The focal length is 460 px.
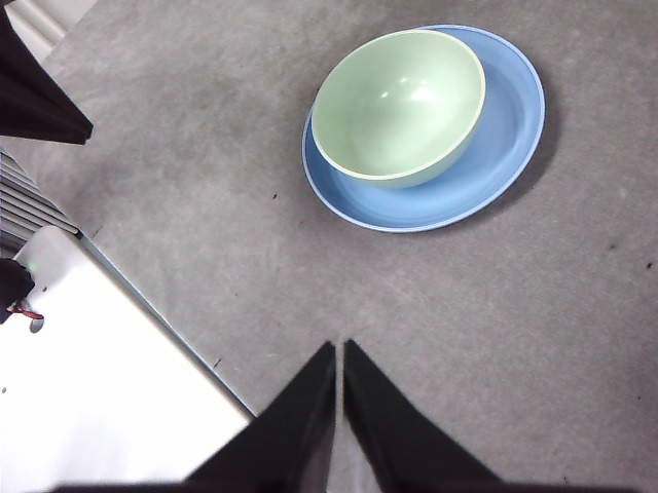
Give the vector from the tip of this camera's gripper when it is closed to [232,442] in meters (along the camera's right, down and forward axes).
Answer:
(-0.018, 0.003, -0.047)

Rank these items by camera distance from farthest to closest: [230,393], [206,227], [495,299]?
[206,227], [230,393], [495,299]

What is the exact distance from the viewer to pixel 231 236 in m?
0.44

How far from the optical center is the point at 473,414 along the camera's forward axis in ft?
1.02

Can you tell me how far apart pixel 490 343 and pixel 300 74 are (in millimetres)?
329

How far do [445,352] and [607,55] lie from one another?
0.888ft

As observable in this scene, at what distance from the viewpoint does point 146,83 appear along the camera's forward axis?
1.870 ft

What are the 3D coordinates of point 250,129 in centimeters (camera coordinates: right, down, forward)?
(-9.0, -12.0, 48.1)

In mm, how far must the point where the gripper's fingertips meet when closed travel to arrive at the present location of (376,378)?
25

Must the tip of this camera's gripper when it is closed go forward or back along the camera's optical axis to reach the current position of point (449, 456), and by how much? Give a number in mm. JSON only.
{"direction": "back", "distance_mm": 51}

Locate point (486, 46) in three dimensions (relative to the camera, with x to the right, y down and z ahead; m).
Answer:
(0.126, -0.167, 0.393)

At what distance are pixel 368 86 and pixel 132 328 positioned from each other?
1.018ft

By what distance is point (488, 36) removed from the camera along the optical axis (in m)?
0.39

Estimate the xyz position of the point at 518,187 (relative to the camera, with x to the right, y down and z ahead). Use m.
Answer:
(0.140, -0.044, 0.359)

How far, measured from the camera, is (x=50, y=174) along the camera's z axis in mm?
568

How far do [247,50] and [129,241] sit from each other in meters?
0.25

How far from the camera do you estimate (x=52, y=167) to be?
0.57 meters

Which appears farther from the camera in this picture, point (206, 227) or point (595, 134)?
point (206, 227)

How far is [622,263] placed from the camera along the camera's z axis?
313 mm

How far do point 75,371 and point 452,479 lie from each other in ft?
1.52

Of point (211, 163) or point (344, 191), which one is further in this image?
point (211, 163)

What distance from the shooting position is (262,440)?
0.08 metres

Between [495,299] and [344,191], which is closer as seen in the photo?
[495,299]

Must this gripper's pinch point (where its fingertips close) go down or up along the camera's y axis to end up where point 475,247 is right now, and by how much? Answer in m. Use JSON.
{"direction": "up", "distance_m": 0.028}

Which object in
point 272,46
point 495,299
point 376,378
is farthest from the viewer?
point 272,46

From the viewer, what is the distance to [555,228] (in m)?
0.34

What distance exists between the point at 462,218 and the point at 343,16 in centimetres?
28.1
